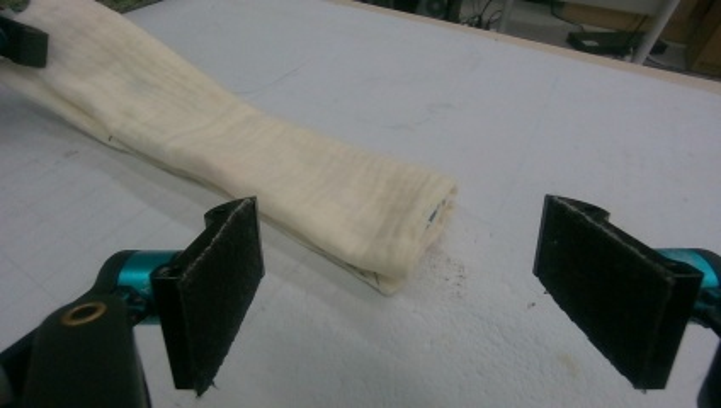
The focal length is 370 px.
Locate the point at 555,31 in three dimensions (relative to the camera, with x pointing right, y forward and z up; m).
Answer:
(1.117, 2.088, 0.989)

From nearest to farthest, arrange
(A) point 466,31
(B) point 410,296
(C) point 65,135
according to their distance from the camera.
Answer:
(B) point 410,296, (C) point 65,135, (A) point 466,31

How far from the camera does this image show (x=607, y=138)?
25.9cm

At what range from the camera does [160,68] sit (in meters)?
0.253

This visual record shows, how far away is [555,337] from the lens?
0.159 metres

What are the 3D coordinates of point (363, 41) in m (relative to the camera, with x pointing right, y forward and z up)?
(0.004, 0.370, 0.164)

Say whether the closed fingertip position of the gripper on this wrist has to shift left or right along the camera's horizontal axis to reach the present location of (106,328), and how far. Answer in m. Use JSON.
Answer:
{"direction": "left", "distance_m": 0.047}

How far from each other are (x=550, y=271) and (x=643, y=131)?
0.792 ft

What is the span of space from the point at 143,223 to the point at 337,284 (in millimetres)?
113

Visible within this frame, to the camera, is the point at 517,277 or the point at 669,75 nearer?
the point at 517,277

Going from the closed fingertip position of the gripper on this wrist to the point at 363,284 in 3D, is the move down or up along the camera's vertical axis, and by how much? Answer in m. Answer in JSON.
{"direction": "down", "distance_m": 0.030}

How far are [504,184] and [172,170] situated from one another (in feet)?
0.668

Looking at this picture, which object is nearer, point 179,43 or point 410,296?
point 410,296

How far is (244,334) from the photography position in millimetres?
158

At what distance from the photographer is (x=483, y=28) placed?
2.014m

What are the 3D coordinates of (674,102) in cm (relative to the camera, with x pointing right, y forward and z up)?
(25.3, 29.4, 8.2)

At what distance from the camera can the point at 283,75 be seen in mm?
318

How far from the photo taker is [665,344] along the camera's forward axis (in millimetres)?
66

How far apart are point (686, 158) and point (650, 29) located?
5.551 ft

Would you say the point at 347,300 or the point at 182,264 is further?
the point at 347,300

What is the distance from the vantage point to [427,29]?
393mm

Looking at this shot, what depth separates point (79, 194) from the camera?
0.214 meters

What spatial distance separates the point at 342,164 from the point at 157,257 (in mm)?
147

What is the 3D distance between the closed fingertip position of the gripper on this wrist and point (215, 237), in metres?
0.053

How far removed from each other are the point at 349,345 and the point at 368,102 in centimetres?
19.3

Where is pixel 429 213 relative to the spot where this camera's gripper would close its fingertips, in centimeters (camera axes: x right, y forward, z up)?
(2.4, 6.5, 0.4)

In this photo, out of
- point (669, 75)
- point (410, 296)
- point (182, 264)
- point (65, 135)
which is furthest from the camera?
point (669, 75)
